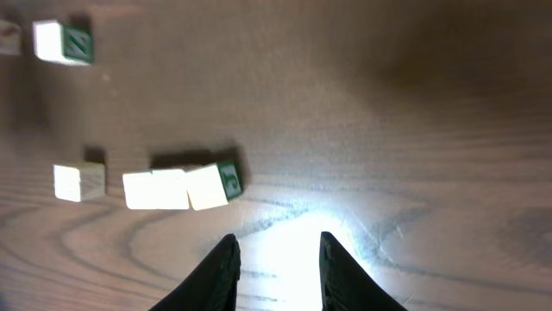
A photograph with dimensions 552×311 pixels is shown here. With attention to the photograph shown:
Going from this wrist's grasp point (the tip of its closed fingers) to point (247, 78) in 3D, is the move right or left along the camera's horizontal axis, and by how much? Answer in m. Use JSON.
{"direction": "left", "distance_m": 0.021}

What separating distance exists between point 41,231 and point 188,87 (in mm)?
255

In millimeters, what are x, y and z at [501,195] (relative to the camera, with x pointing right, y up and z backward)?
(146, -26, -177)

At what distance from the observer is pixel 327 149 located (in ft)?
0.683

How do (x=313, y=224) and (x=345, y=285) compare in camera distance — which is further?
(x=313, y=224)

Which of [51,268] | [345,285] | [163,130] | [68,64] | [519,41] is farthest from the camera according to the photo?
[51,268]

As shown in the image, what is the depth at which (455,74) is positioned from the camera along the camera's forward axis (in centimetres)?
17.8

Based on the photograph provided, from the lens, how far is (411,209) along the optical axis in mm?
194

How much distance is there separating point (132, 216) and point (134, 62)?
146mm

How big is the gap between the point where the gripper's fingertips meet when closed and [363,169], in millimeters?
127

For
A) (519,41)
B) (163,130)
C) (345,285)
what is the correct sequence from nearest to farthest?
(345,285)
(519,41)
(163,130)

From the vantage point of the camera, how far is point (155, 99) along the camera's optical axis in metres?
0.251

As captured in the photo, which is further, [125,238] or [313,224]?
[125,238]

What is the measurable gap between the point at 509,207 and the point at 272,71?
0.183 meters

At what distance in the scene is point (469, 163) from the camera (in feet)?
0.593

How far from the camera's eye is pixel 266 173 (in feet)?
0.739

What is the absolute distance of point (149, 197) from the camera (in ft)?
0.747

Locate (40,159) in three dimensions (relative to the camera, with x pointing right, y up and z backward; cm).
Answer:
(-25.8, -0.6, -30.6)

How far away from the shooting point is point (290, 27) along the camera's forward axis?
0.681 feet

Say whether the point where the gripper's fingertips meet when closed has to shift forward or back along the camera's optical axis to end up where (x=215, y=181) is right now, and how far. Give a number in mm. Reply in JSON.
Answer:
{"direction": "forward", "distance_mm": 111}

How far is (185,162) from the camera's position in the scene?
0.812 feet

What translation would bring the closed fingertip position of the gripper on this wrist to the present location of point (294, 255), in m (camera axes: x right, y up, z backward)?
(0.017, -0.046, -0.130)

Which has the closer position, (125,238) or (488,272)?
(488,272)

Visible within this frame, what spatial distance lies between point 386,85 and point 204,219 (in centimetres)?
18.3

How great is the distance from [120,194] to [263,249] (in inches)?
6.07

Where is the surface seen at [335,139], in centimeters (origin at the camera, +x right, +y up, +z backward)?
(4.6, 1.1, -20.5)

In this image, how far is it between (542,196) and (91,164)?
14.14 inches
